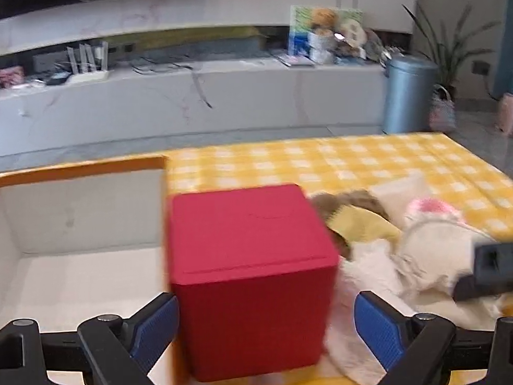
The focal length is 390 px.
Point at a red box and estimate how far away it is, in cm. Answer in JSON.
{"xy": [251, 275], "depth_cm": 24.2}
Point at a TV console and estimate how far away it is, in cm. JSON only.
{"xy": [159, 102], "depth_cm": 161.9}
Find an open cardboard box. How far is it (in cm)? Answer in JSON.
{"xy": [20, 254], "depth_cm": 39.7}
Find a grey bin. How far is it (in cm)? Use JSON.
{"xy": [408, 92], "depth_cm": 165.2}
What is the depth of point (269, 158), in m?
0.636
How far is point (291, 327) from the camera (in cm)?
27.4
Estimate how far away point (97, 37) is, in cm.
160.2
